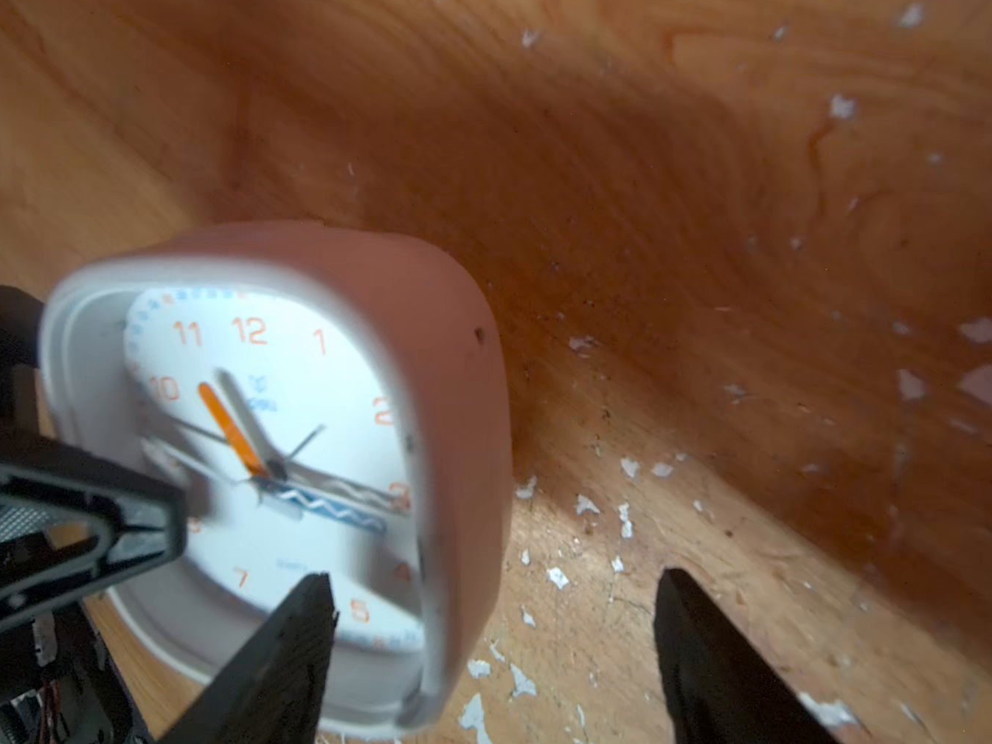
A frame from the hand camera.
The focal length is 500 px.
Is the fingertip distance to the clock near (273, 362) shorter than 100 millimeters? (yes/no) Yes
